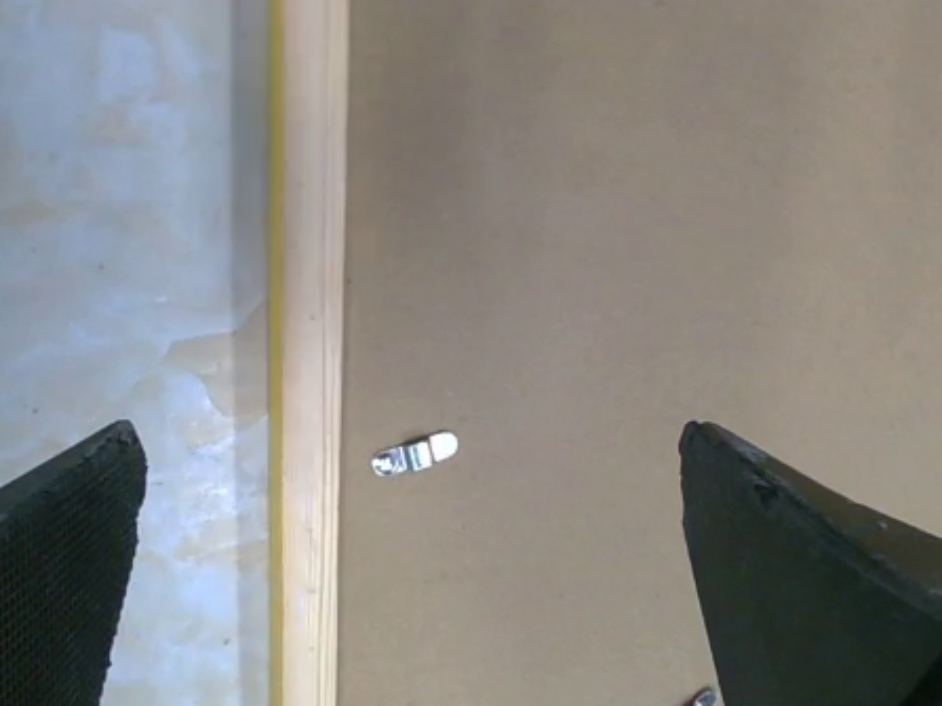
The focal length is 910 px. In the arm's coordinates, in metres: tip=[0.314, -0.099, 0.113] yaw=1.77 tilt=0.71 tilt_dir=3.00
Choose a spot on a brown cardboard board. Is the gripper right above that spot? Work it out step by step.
Brown cardboard board: pixel (797, 81)
Spot straight below the gripper: (313, 330)
Gap right in the image ≈ 0.138 m
Gap up in the image ≈ 0.067 m
Image right, in the arm's axes = (cos(yaw), sin(yaw)) = (cos(1.77), sin(1.77)) = (-0.198, 0.980)
Image up, in the arm's axes = (-sin(yaw), cos(yaw)) = (-0.980, -0.198)
Move = gap right * image right + gap up * image up = 0.138 * (-0.198, 0.980) + 0.067 * (-0.980, -0.198) = (-0.093, 0.122) m
New position = tip + move = (0.314, -0.099) + (-0.093, 0.122) = (0.221, 0.023) m
Length of the move = sqrt((-0.093)^2 + 0.122^2) = 0.153 m
Lined up (within 0.02 m)? 0.153 >= 0.02, so no
